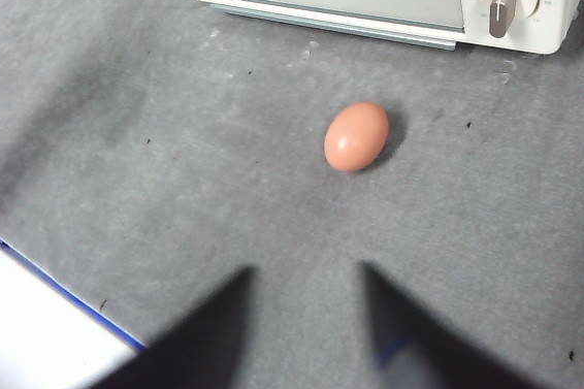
**Which way, and how far, should the hand shift sideways to be centered on the egg at pixel (358, 136)? In millimeters, please.**
The lateral offset of the egg at pixel (358, 136) from the gripper fingertips is 38 mm right.

**How far must the jaws travel forward to reach the level of the egg at pixel (358, 136)? In millimeters, please.**
Along where the gripper points, the separation between its tips and the egg at pixel (358, 136) is 219 mm.

